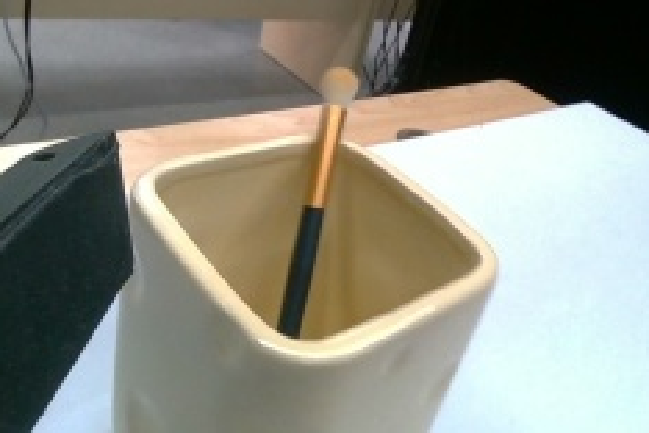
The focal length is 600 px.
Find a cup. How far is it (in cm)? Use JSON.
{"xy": [248, 403], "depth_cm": 13.1}
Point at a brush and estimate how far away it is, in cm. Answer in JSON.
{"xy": [339, 84], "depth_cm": 21.4}
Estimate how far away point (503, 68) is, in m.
1.583
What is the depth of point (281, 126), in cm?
49.6
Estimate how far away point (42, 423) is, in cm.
21.2
